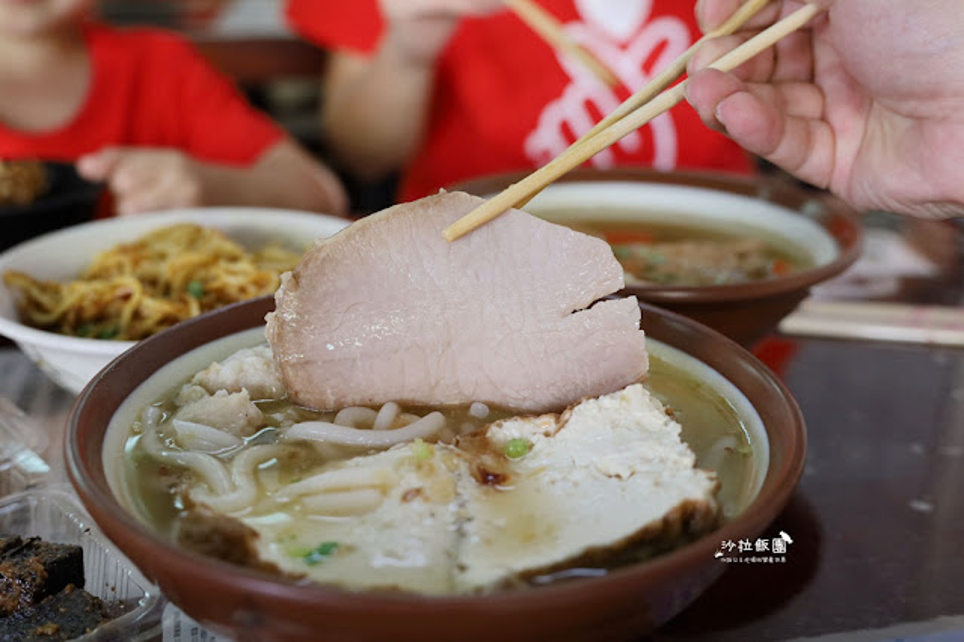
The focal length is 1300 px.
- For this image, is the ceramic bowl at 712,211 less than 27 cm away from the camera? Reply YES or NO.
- NO.
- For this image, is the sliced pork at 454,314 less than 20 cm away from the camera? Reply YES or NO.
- NO.
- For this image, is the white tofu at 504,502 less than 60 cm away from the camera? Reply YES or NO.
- YES.
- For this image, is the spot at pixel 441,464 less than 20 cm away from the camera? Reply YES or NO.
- NO.
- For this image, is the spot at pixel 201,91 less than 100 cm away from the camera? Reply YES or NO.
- YES.
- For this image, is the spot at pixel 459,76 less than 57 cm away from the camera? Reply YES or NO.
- NO.
